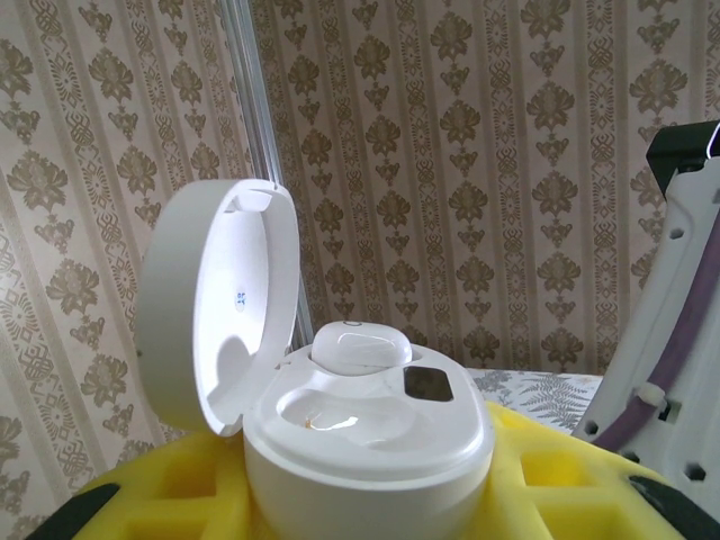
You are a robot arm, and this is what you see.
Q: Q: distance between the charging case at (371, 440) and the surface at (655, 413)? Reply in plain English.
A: Estimated: 14.3 centimetres.
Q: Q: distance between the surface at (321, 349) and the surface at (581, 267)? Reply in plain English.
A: Estimated: 73.0 centimetres.
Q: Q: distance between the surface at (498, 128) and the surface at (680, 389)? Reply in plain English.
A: Estimated: 63.1 centimetres.
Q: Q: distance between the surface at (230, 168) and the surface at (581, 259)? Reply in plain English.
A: Estimated: 64.6 centimetres.
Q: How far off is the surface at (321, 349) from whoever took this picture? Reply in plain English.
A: 8.7 centimetres or so.
